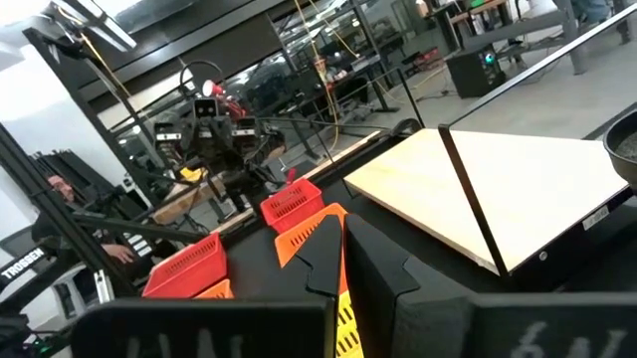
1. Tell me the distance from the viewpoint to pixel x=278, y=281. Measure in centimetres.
about 6.4 cm
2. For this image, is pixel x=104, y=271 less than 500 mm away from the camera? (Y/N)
N
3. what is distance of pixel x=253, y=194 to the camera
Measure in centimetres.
about 76.6 cm
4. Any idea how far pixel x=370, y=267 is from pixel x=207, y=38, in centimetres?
about 351.9 cm
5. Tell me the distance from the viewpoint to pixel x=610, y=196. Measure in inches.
about 12.3 in
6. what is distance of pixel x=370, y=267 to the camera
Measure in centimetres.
about 7.3 cm
